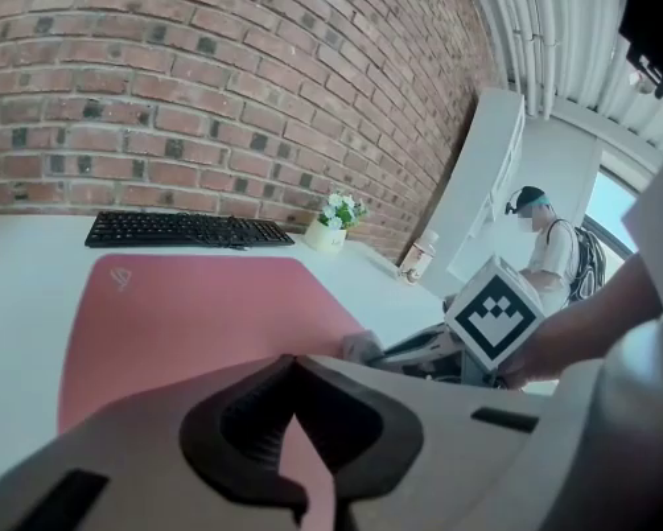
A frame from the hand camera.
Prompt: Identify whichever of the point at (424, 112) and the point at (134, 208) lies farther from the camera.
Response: point at (424, 112)

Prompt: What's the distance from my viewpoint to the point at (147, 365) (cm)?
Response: 12.7

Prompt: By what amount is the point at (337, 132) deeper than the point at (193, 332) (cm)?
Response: 36.2

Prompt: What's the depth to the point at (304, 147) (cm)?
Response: 50.9

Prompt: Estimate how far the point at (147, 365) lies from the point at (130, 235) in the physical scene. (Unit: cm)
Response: 24.8

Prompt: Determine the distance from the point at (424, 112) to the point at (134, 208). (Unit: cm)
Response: 112.8

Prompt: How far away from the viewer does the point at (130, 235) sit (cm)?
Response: 23.0

